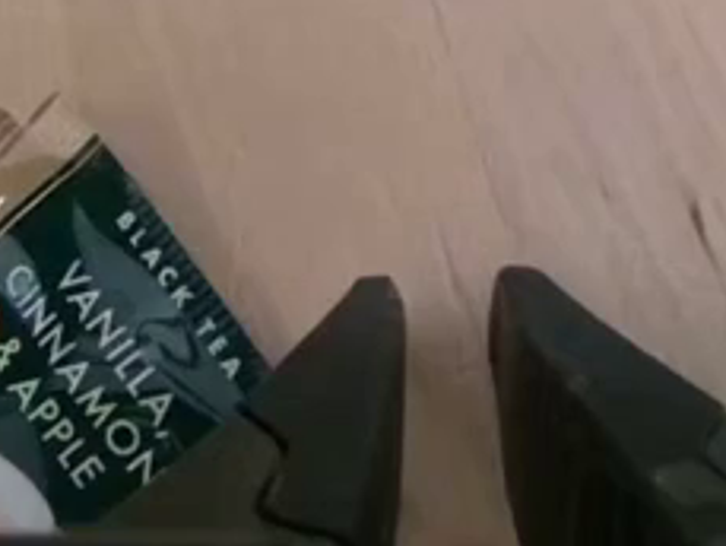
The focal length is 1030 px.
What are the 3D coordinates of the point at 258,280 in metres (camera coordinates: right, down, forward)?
(-0.011, 0.001, 0.107)

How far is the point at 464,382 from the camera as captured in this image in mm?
100

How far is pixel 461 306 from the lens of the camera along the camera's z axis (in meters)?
0.101

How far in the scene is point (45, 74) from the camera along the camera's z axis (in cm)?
11.7

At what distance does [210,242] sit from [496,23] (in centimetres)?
3.7

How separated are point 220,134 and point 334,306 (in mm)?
23

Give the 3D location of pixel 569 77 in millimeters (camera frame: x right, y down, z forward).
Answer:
(20, -19, 100)

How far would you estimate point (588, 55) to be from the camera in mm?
100

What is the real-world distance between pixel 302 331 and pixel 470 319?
0.017 m

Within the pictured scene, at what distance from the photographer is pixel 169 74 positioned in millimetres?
113

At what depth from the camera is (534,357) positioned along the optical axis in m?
0.091

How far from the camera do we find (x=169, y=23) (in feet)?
0.373

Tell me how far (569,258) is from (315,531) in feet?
0.151

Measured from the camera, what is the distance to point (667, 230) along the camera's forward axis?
0.096m

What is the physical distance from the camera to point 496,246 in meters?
0.100

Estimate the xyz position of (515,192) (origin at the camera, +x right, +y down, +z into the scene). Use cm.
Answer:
(1.5, -0.8, 10.1)
